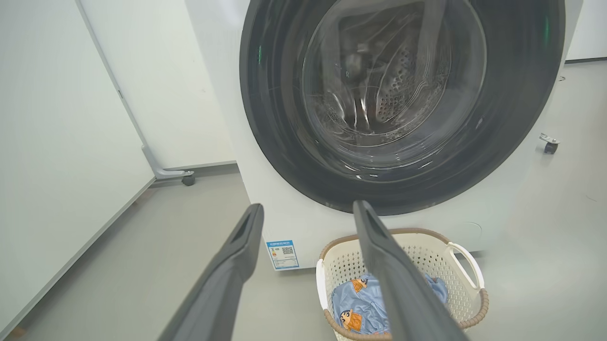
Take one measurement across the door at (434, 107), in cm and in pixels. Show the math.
Real span ≈ 46.8 cm
Edge pixels: (244, 107), (543, 107)
Apparent span = 543 − 244 = 299 px
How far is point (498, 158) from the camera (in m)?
0.392
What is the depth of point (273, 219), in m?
0.529
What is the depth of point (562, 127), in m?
1.141
